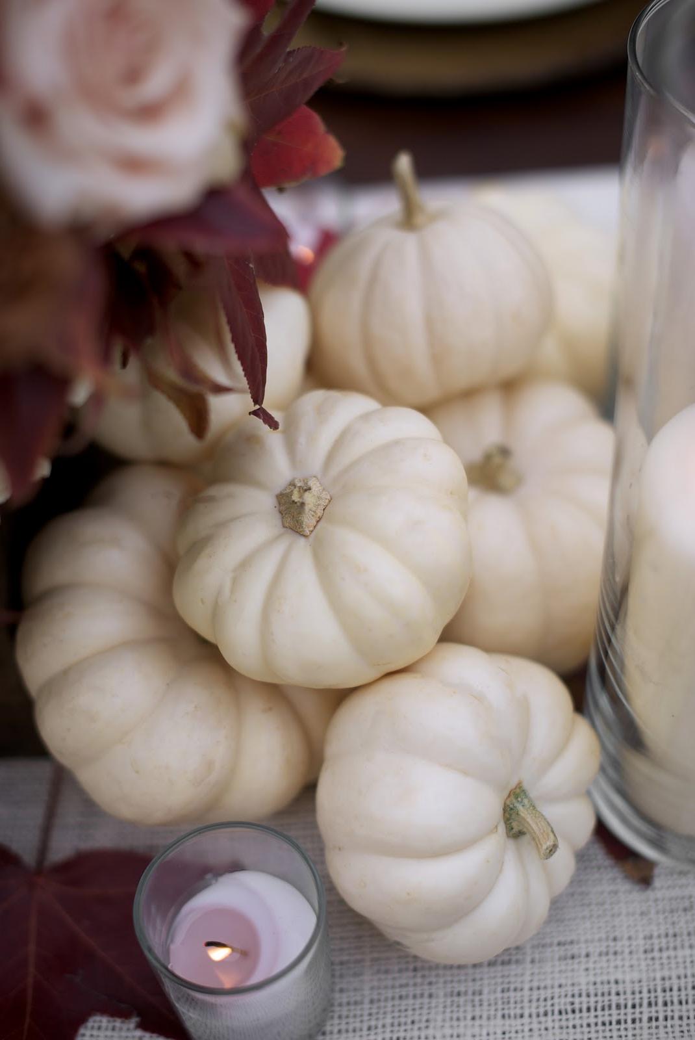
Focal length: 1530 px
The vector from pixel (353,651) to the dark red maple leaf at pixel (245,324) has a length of 3.4 inches.
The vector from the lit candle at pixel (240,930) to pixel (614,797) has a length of 4.6 inches.
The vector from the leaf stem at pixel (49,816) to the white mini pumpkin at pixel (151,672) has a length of 3.0 inches.
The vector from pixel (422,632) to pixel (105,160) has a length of 6.3 inches.
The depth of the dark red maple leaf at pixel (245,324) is 14.6 inches.
